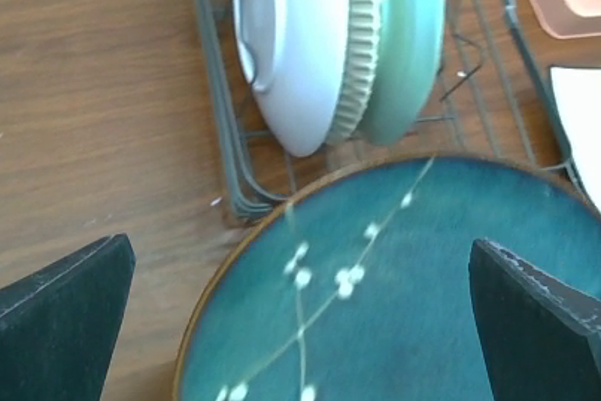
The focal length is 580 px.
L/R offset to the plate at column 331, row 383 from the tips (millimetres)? Just about 9 mm to the right.
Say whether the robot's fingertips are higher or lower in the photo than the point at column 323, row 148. The robot's fingertips are lower in the photo.
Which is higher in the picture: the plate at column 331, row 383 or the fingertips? The fingertips are higher in the picture.
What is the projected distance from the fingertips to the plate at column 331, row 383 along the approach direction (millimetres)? Something like 14 mm.
